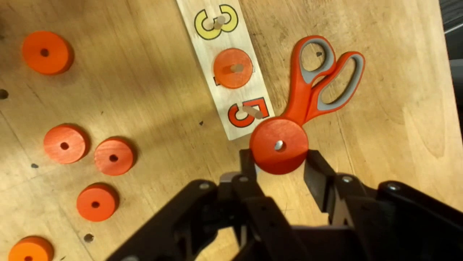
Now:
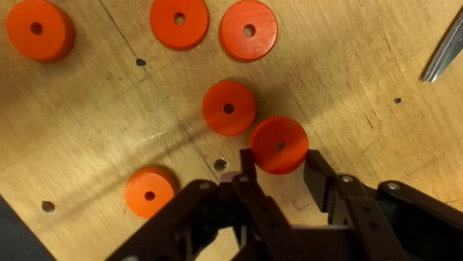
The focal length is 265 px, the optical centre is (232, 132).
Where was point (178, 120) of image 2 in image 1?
[59, 206]
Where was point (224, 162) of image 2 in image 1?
[92, 236]
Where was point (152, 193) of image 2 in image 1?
[31, 257]
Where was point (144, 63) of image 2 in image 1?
[37, 166]
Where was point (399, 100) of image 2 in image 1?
hidden
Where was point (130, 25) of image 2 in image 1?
[29, 141]
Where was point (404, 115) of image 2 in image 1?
hidden
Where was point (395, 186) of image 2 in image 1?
on the gripper
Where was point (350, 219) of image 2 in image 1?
on the gripper
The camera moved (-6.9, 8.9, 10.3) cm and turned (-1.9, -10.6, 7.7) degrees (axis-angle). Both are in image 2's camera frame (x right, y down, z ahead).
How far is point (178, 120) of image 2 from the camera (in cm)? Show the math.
In image 1: (59, 206)
Lens distortion: small
Corrected for the turn = (59, 206) rotated by (1.9, 10.6, -7.7) degrees = (132, 208)
Shift in y = 208 - 120 = 88 px
Pixels from centre = 208 - 132 = 76 px
Depth = (focal length * move down - pixels from centre * move ahead) / shift = (265 * 8.9 - 76 * 10.3) / 88 = (2358.5 - 782.8) / 88 = 1575.7 / 88 = 17.9 cm
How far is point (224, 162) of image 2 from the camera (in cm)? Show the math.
In image 1: (92, 236)
Lens distortion: small
Corrected for the turn = (92, 236) rotated by (1.9, 10.6, -7.7) degrees = (164, 232)
Shift in y = 232 - 162 = 70 px
Pixels from centre = 232 - 132 = 100 px
Depth = (focal length * move down - pixels from centre * move ahead) / shift = (265 * 8.9 - 100 * 10.3) / 70 = (2358.5 - 1030) / 70 = 1328.5 / 70 = 19.0 cm
